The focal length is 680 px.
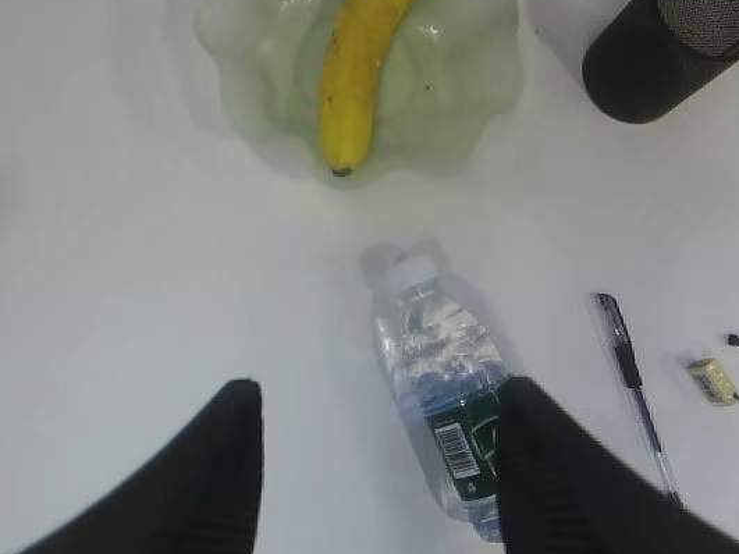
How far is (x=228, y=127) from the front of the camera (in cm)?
48.1

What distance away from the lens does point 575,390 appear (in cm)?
48.2

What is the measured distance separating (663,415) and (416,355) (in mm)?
190

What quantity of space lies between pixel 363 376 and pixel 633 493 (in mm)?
383

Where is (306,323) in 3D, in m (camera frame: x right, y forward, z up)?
(-0.042, 0.463, -0.031)

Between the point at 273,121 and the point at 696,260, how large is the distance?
0.33m

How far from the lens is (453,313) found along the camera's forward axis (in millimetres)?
434

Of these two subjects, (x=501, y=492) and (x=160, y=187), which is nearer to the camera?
(x=501, y=492)

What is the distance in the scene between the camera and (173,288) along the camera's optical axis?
454 millimetres

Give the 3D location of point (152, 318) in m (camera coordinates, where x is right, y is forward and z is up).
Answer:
(-0.141, 0.449, -0.027)

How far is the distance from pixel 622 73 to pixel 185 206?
32.0 centimetres

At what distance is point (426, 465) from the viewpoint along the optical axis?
45.7cm

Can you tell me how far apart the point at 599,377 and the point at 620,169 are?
6.25 inches

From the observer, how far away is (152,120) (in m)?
0.47

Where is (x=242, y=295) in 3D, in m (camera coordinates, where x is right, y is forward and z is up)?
(-0.085, 0.460, -0.013)

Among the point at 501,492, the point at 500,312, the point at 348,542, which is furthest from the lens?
the point at 500,312

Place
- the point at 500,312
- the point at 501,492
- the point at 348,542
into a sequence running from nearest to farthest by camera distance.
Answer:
the point at 501,492 < the point at 348,542 < the point at 500,312

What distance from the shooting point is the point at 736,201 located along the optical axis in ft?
1.73

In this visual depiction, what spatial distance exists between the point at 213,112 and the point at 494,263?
227 mm

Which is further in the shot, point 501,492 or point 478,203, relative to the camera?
point 478,203

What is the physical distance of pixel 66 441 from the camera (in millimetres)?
427

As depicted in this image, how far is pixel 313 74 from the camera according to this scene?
1.619 feet
